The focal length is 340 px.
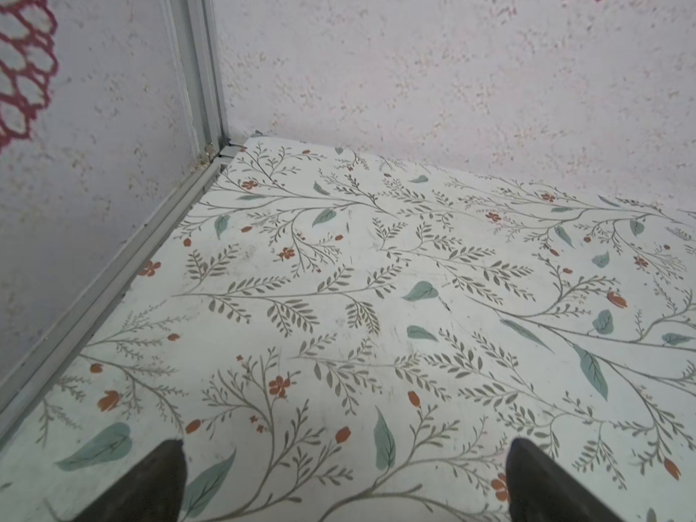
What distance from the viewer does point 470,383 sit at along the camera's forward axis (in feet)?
0.691

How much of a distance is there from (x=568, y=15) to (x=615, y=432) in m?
0.341

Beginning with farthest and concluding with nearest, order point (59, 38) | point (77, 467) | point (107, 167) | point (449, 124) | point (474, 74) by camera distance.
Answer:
point (449, 124) → point (474, 74) → point (107, 167) → point (59, 38) → point (77, 467)

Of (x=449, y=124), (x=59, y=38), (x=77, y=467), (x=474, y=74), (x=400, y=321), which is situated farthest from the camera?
(x=449, y=124)

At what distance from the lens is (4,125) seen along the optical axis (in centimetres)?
23.2

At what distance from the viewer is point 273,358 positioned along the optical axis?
213 millimetres

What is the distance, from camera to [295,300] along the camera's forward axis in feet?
0.807

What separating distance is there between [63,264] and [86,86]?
14.1cm

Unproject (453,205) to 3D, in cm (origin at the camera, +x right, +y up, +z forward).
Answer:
(10.8, 5.3, 34.4)

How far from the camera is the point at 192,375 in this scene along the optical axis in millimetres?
202

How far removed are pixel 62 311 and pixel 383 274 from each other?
249mm

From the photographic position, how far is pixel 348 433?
185 mm

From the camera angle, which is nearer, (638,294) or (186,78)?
(638,294)

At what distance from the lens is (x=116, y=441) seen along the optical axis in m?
0.174

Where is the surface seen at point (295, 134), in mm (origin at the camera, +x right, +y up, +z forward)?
(-66, 149, 428)

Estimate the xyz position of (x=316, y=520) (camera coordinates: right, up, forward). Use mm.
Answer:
(-15, -115, 158)

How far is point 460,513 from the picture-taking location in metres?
0.163

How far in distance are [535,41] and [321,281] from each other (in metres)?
0.313

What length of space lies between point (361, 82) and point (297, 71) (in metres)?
0.073

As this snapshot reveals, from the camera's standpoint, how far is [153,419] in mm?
183

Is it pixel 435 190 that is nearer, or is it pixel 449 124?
pixel 435 190

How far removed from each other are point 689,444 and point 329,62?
0.420m

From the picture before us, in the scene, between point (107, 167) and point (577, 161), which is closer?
point (107, 167)
